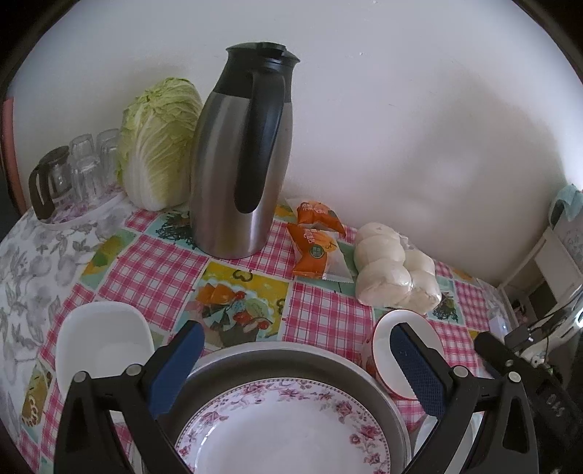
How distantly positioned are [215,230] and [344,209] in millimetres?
286

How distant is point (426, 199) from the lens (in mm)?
413

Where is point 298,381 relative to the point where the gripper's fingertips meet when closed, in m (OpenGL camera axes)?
(0.003, -0.071, -0.037)

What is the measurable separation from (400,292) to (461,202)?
0.31 meters

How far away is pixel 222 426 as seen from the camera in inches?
5.32

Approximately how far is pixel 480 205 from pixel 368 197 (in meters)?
0.29

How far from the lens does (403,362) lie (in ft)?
0.28

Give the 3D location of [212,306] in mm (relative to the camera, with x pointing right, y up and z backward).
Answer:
(-98, -59, -251)

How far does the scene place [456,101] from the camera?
0.26 metres

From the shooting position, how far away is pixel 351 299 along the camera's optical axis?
0.32 m

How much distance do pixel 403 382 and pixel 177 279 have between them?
0.29 m

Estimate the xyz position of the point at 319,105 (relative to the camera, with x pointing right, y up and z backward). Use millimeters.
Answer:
(42, 263, -323)

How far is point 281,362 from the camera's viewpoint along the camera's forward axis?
0.18 meters

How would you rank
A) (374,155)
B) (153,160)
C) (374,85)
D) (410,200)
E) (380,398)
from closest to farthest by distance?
(380,398)
(153,160)
(374,85)
(374,155)
(410,200)

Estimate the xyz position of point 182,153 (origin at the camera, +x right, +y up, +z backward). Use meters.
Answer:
(-0.155, 0.141, -0.255)

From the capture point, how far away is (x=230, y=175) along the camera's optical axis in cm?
22.6

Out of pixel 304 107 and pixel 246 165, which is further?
pixel 304 107

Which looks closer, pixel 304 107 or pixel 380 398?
pixel 380 398

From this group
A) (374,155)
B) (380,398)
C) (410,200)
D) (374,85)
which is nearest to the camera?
(380,398)

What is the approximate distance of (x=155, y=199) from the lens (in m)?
0.28

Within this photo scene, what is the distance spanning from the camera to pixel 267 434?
14.8cm

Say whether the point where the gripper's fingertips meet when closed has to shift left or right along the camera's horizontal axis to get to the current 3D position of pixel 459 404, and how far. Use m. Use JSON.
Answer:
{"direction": "right", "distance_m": 0.053}

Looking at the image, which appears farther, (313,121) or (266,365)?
(313,121)

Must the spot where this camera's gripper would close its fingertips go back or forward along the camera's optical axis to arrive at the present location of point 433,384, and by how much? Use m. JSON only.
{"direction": "back", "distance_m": 0.069}

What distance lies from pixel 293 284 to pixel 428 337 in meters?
0.20

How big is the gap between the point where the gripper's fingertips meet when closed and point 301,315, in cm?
15.2

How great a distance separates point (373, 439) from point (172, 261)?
31.9cm
